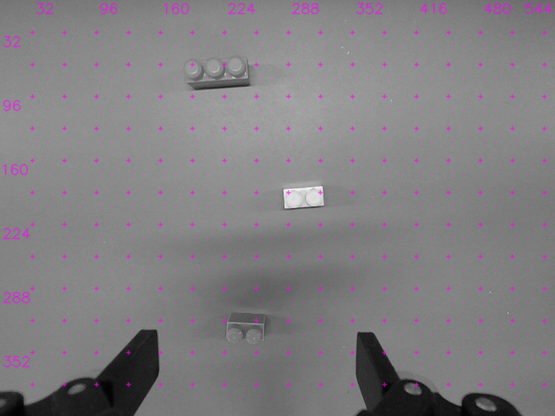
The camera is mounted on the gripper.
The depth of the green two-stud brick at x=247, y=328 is 56.0 centimetres.
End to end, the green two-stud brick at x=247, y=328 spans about 6.4 centimetres.
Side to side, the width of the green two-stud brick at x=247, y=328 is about 4.4 centimetres.
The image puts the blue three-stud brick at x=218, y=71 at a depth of 48.6 centimetres.
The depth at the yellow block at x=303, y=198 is 52.9 centimetres.
